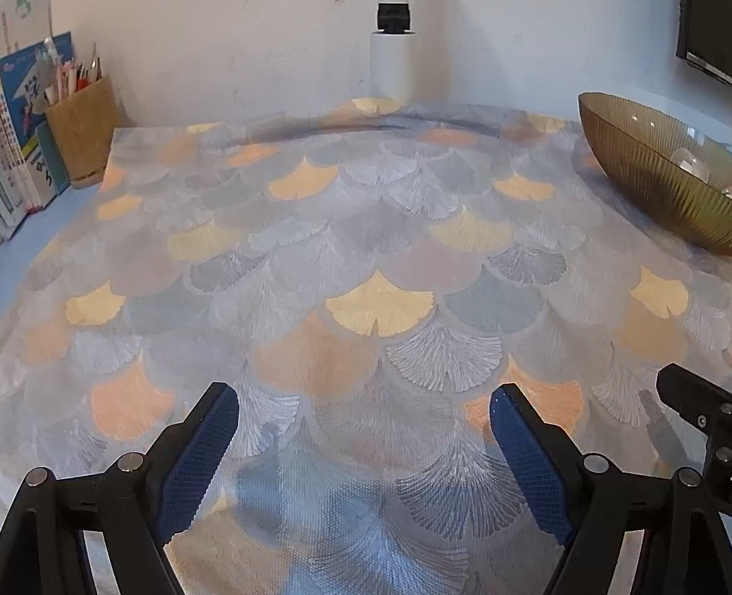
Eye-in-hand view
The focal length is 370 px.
Measured from the camera, point <574, 408> is 144 millimetres away.
Measured from the camera, point <541, 554> is 100 millimetres away.
Measured from the camera, point <125, 458> is 68 millimetres away.
